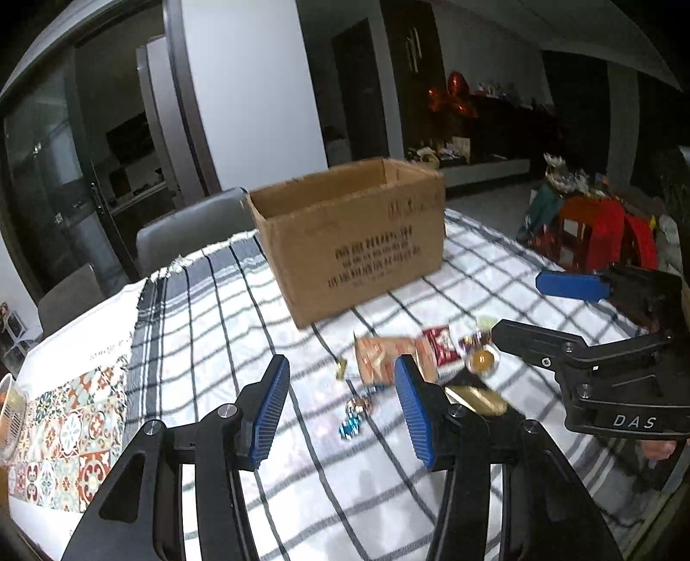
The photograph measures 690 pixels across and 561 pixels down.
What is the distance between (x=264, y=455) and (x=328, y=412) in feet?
0.60

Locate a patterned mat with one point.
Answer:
(65,427)

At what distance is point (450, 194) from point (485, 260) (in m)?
2.49

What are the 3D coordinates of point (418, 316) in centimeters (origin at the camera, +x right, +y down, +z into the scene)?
(9.7, 2.9, 32.5)

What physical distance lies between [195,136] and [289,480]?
141.4 cm

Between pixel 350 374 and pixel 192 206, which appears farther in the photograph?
pixel 192 206

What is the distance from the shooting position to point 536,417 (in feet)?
0.61

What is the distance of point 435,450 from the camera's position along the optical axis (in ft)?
0.21

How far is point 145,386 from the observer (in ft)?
0.95

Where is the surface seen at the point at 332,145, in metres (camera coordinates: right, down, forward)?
(-0.126, -1.972, 3.138)

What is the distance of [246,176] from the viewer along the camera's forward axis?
4.034ft

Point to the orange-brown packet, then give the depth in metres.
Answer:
[380,358], 0.237 metres

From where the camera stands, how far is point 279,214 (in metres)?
0.38

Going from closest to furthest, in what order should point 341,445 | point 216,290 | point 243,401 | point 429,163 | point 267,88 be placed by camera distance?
point 243,401, point 341,445, point 216,290, point 267,88, point 429,163

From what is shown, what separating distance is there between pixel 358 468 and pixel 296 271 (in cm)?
20.6

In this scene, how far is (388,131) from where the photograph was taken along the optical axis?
7.826 feet

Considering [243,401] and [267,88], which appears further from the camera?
[267,88]

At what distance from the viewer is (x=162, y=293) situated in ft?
1.59

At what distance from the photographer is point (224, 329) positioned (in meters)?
0.36
